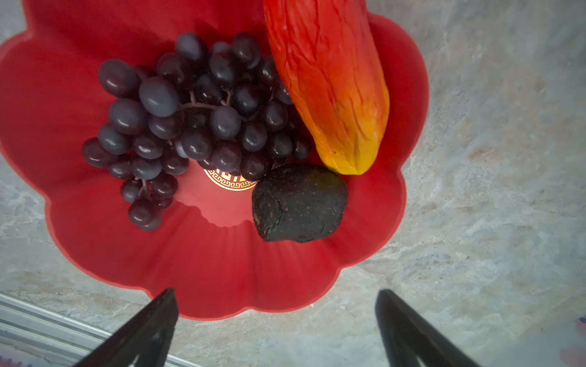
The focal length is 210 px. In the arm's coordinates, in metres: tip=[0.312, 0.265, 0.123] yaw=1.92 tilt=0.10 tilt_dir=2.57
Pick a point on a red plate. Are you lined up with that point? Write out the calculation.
Red plate: at (222, 269)
Going straight down, the gripper lands at: (270, 243)
Gap right in the picture ≈ -0.043 m
Gap up in the picture ≈ -0.062 m
Picture right, in the arm's axes = (cos(yaw), sin(yaw)) = (cos(1.92), sin(1.92)) = (-0.342, 0.940)
Picture up, in the arm's axes = (-sin(yaw), cos(yaw)) = (-0.940, -0.342)
Move = gap right × picture right + gap up × picture up = -0.043 × (-0.342, 0.940) + (-0.062) × (-0.940, -0.342) = (0.073, -0.019) m
Target = tip + move = (0.312, 0.265) + (0.073, -0.019) = (0.385, 0.246) m
Distance to move = √(0.073² + (-0.019)²) = 0.075 m
Lined up (within 0.02 m)? 0.075 ≥ 0.02, so no
